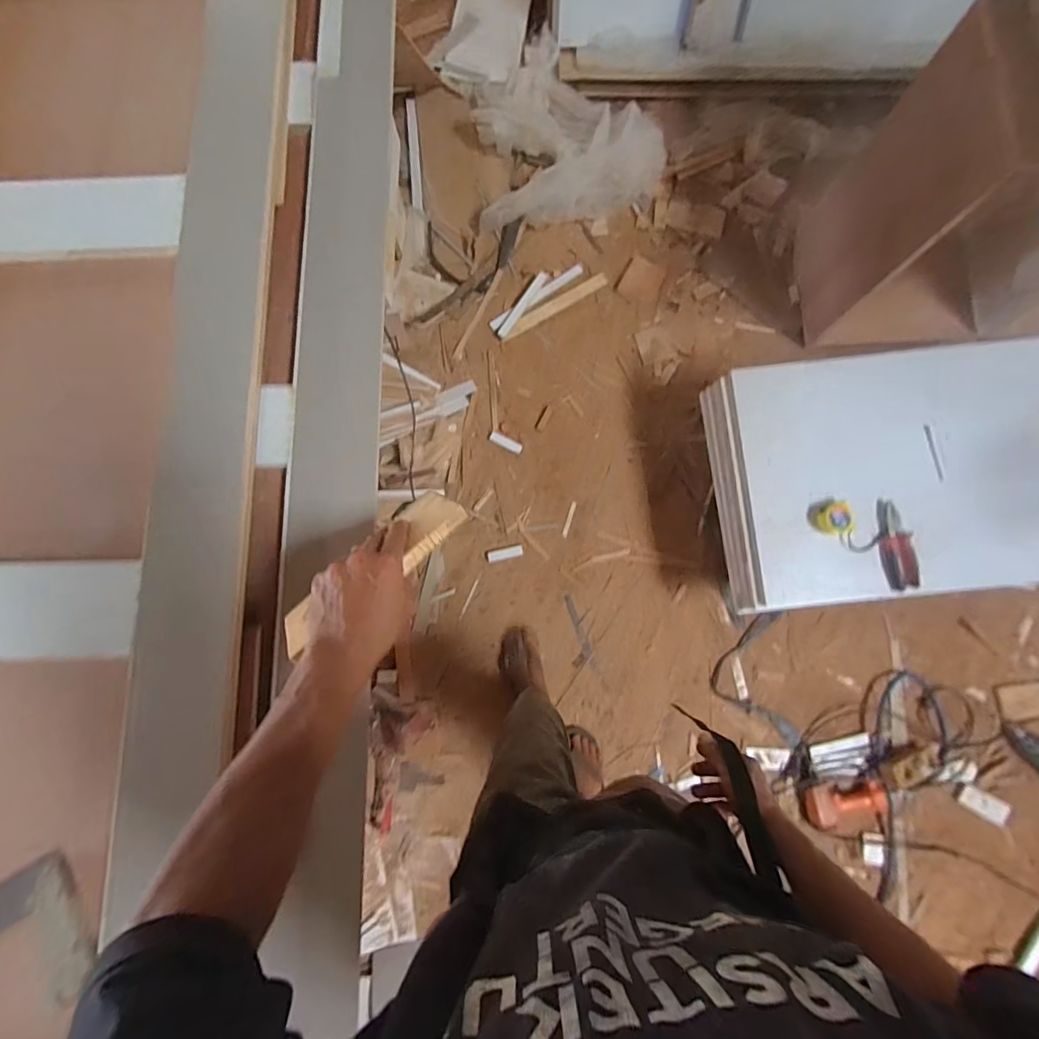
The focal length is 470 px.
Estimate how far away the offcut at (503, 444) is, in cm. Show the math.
Edge pixels: (489, 434), (521, 452)
Actual size across the line of sight ~ 10.8 cm
Size in the image = sqrt((521 - 489)**2 + (452 - 434)**2) = 37 px
Depth = focal length * actual size / size in the image = 470 * 10.8 / 37 = 137.2 cm
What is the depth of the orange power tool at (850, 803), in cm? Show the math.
Edge pixels: (800, 809), (890, 801)
Actual size across the line of sight ~ 23.0 cm
Size in the image = sqrt((890 - 800)**2 + (809 - 801)**2) = 90 px
Depth = focal length * actual size / size in the image = 470 * 23.0 / 90 = 120.1 cm
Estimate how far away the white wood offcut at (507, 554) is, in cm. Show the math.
Edge pixels: (486, 558), (523, 550)
Actual size across the line of sight ~ 11.1 cm
Size in the image = sqrt((523 - 486)**2 + (558 - 550)**2) = 38 px
Depth = focal length * actual size / size in the image = 470 * 11.1 / 38 = 137.3 cm
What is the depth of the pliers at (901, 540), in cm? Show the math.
Edge pixels: (883, 499), (905, 592)
Actual size across the line of sight ~ 21.0 cm
Size in the image = sqrt((905 - 883)**2 + (592 - 499)**2) = 96 px
Depth = focal length * actual size / size in the image = 470 * 21.0 / 96 = 102.8 cm
